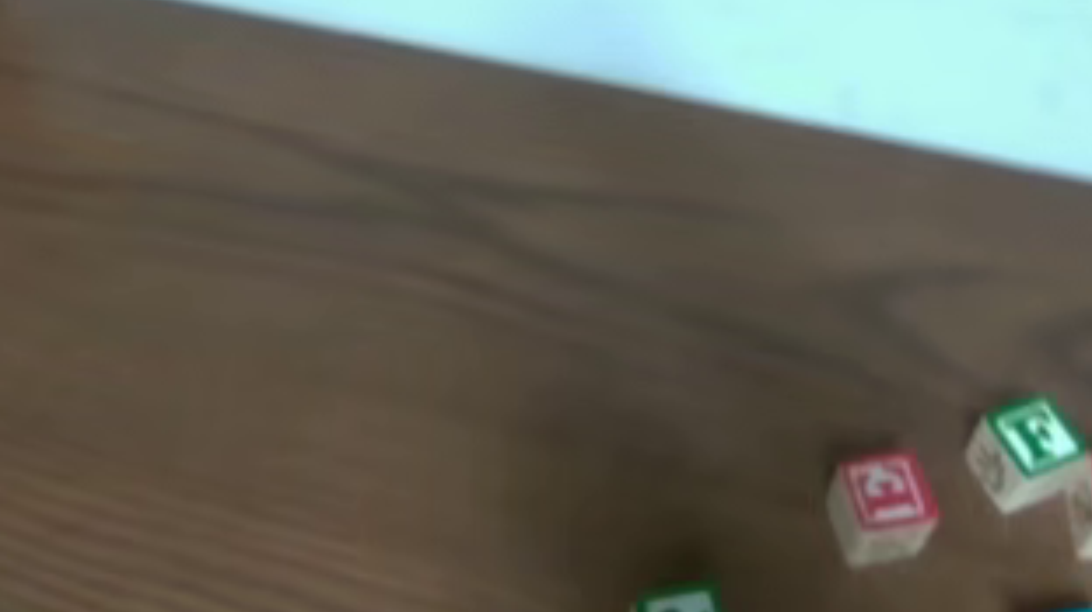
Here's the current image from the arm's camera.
measured depth of the pale block at x=880, y=494: 17in
